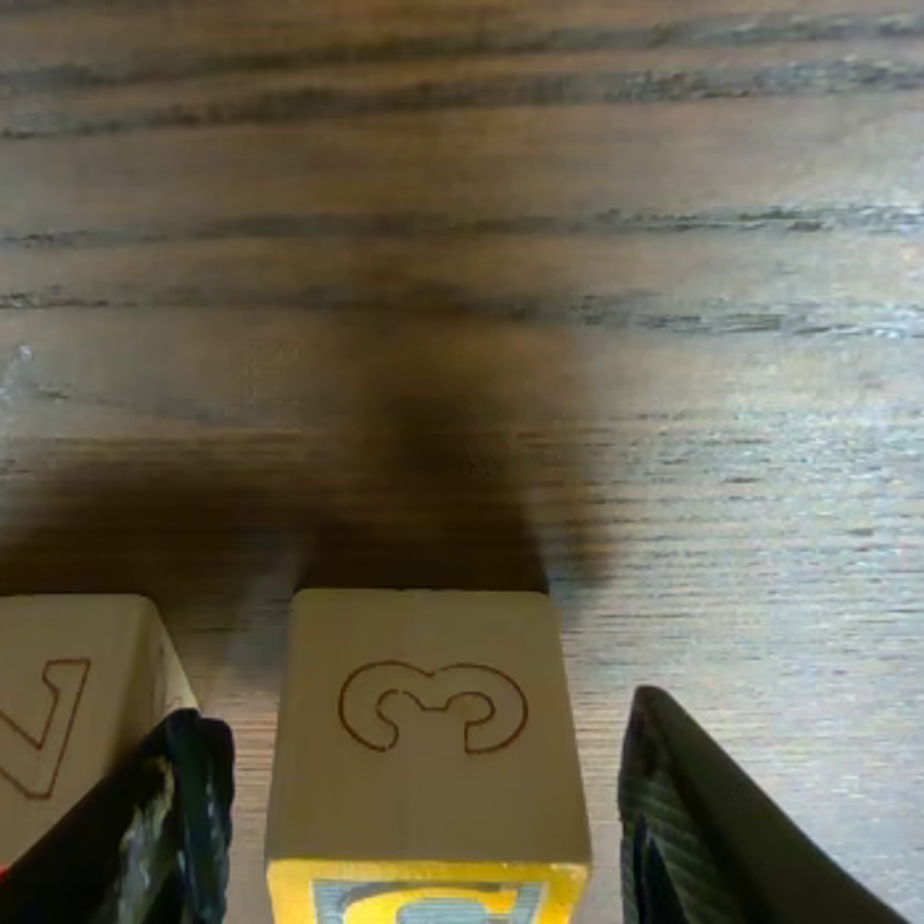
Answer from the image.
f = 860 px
Query: Tell me the gap between the fingertips and the cube at 426,830. Reply in plain English.
Result: From the fingertips, the distance to the cube at 426,830 comes to 19 millimetres.
